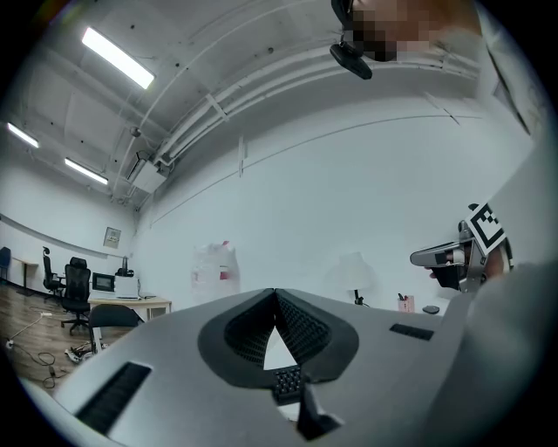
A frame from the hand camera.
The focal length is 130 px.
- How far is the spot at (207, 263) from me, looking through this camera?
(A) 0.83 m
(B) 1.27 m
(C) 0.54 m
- (A)
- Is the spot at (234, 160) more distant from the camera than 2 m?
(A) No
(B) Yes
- (A)
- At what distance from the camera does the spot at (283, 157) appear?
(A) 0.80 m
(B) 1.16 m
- (B)
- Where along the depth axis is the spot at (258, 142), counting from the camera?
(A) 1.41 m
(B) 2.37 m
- (A)
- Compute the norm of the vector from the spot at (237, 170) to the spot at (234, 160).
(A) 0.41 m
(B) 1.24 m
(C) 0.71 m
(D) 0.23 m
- (D)
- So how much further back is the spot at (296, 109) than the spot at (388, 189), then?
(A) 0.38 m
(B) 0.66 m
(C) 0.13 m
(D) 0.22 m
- (B)
